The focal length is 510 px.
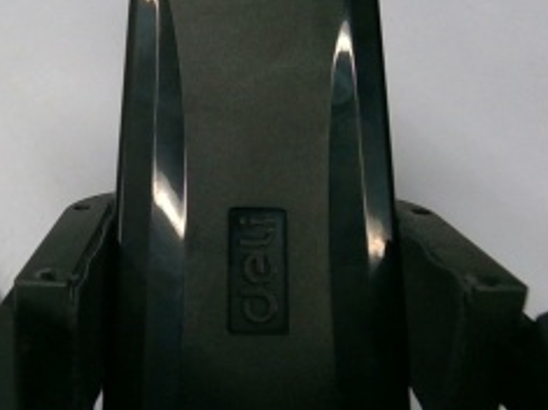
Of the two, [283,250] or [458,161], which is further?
[458,161]

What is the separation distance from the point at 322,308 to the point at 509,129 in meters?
0.15

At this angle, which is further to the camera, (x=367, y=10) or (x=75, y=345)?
(x=367, y=10)

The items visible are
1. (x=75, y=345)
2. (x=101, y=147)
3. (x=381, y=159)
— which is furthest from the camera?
(x=101, y=147)

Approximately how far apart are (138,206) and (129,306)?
0.01 metres

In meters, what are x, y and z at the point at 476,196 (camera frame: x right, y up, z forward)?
(0.067, 0.003, 0.185)

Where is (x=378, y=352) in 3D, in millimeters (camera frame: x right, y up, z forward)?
(15, -21, 76)

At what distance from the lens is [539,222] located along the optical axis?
0.18 m

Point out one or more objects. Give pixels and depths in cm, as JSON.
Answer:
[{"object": "black eraser block", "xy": [253, 220], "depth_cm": 7.7}]

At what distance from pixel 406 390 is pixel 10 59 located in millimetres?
185

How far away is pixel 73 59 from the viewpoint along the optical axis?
0.19m

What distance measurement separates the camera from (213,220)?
0.251 ft

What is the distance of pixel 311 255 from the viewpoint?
3.05 inches

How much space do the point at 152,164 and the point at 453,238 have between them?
4.6cm

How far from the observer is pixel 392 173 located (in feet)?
0.28

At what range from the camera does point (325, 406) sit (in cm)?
7.3

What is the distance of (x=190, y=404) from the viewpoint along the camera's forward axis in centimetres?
7.0

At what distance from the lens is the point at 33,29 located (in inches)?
7.59
